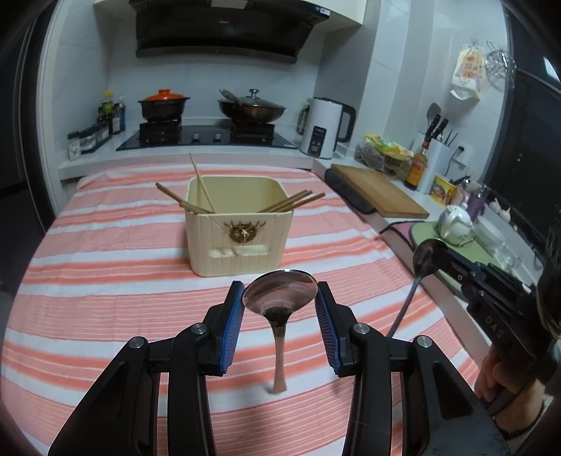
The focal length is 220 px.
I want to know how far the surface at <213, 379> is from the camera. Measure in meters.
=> Around 0.211 m
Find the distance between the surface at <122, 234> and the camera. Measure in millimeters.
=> Around 371 mm
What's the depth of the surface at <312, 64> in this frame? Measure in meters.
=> Around 1.034 m
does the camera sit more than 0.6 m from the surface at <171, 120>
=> Yes
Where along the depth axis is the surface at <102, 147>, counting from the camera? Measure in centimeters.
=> Around 64.9 cm
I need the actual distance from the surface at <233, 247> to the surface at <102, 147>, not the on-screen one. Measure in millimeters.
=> Around 857 mm
